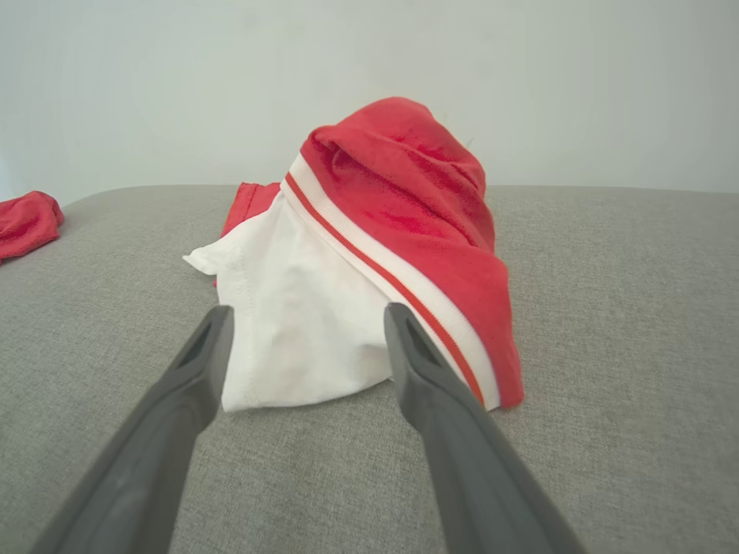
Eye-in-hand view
the spot at pixel (352, 337) distance from viewpoint - 16 cm
larger camera distance the spot at pixel (59, 228) or the garment at (367, 254) - The spot at pixel (59, 228)
the spot at pixel (633, 147) vs the spot at pixel (527, 268) depth delta - 25 cm
farther target (the spot at pixel (235, 268), the spot at pixel (193, 274)) - The spot at pixel (193, 274)
the spot at pixel (216, 57) camera depth - 59 cm
the spot at pixel (59, 228) → the spot at pixel (216, 57) length - 36 cm
the spot at pixel (633, 147) distance from the garment at (367, 254) - 48 cm
